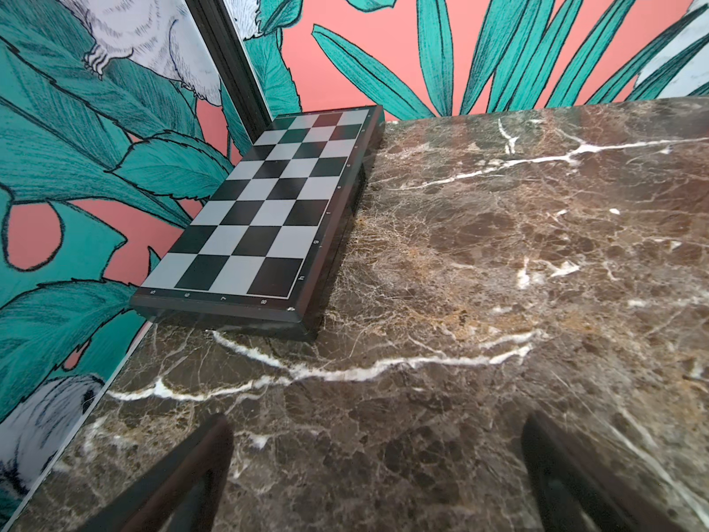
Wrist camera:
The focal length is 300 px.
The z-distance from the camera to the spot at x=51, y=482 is 19 cm.
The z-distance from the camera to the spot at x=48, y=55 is 24 cm.
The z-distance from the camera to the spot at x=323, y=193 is 27 cm.
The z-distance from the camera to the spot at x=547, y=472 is 8 cm.
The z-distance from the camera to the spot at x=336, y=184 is 27 cm.
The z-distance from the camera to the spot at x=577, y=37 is 30 cm.
